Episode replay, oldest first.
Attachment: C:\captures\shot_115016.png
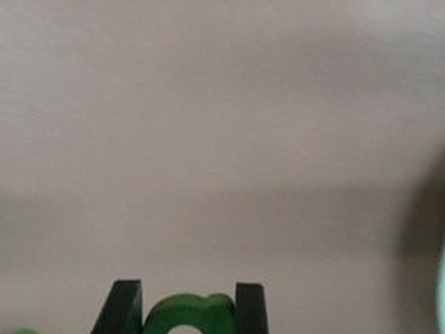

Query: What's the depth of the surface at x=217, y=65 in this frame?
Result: I'd say 28.8 centimetres.
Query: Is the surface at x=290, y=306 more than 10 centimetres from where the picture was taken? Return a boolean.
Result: true
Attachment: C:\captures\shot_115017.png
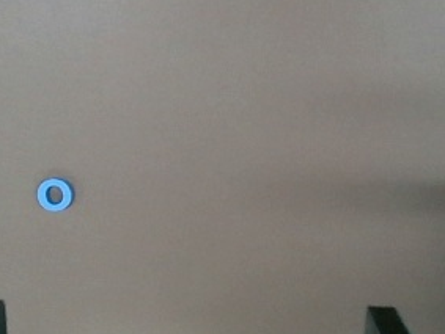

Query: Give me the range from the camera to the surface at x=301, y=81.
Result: Somewhere near 57.4 centimetres.
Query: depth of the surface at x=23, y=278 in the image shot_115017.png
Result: It's roughly 61.9 centimetres from the lens.
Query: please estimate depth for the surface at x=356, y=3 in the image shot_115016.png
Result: That's 28.8 centimetres.
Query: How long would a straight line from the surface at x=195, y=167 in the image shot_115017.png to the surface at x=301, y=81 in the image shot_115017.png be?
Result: My estimate is 13.1 centimetres.
